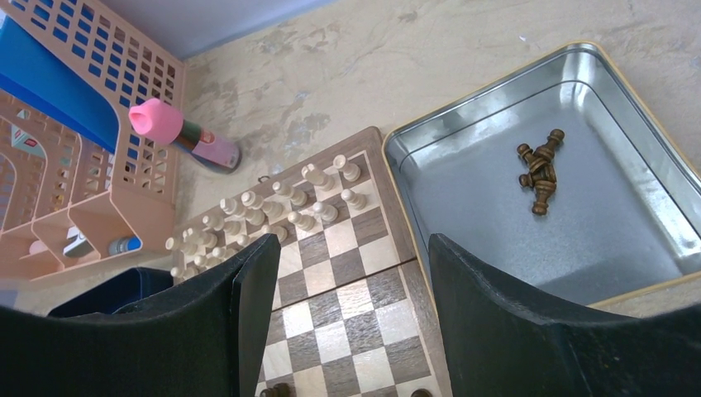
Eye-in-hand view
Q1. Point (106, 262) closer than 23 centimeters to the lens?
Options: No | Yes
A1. No

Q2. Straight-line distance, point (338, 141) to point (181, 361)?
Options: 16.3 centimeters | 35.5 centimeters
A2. 35.5 centimeters

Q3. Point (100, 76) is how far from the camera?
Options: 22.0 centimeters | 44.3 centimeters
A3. 44.3 centimeters

